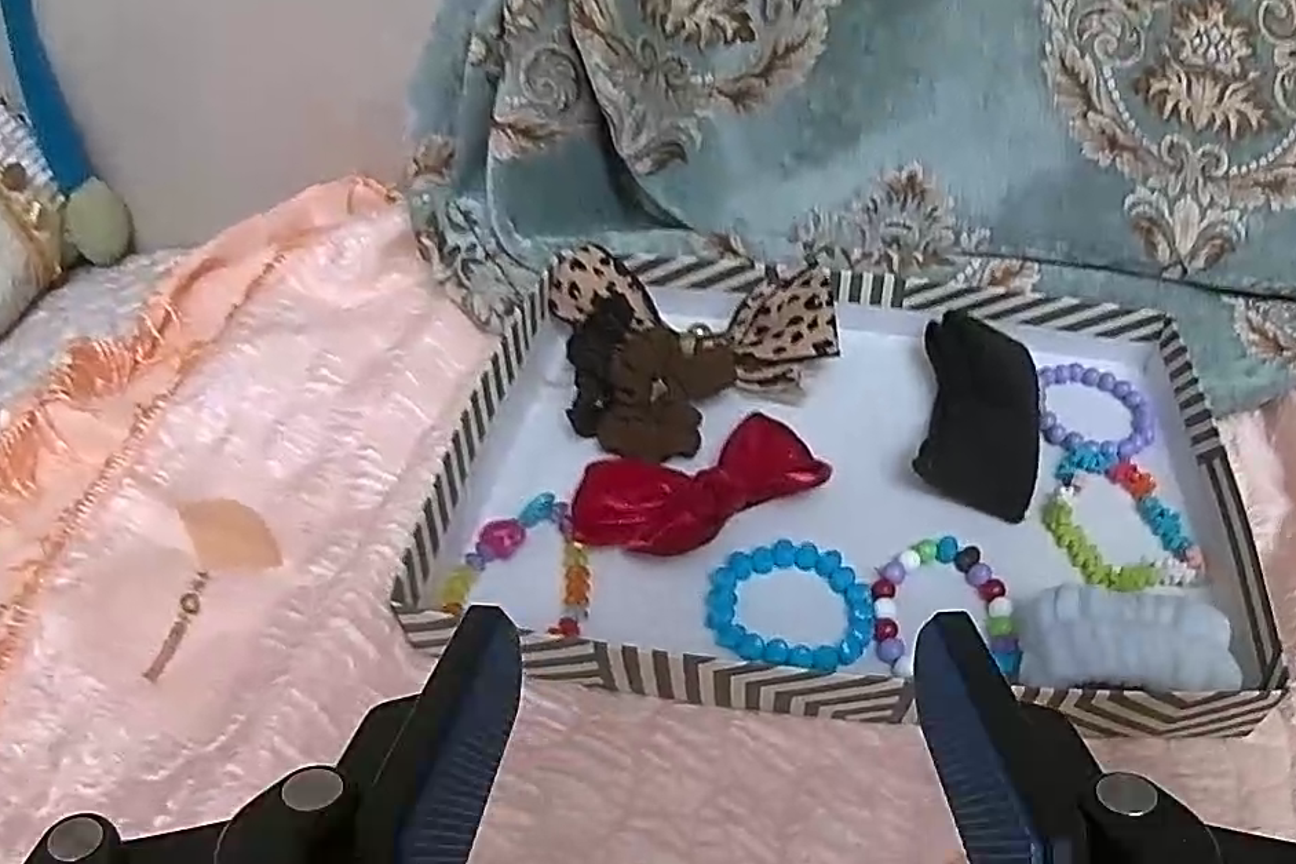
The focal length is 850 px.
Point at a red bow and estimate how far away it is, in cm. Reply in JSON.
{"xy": [636, 505], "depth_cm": 33.4}
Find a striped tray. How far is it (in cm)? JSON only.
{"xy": [705, 680], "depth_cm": 27.5}
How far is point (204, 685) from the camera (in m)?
0.287
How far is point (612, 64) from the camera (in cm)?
42.1
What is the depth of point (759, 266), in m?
0.423
